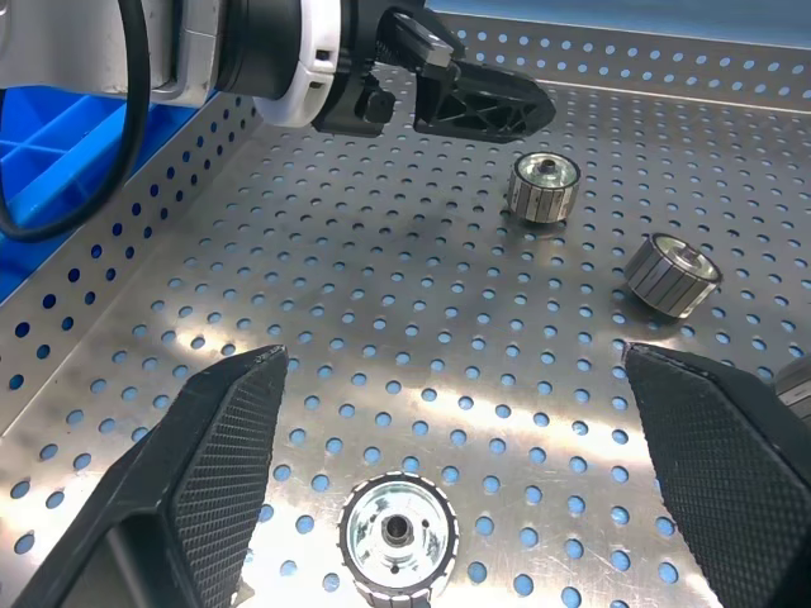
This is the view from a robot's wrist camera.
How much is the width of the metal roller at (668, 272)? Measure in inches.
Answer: 1.5 inches.
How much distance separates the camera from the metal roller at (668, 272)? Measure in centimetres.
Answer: 23.0 centimetres.
